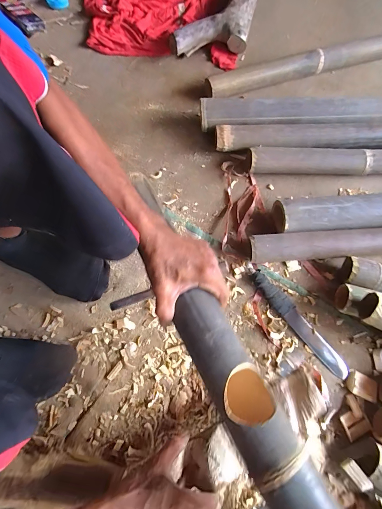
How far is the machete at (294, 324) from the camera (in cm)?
54.3
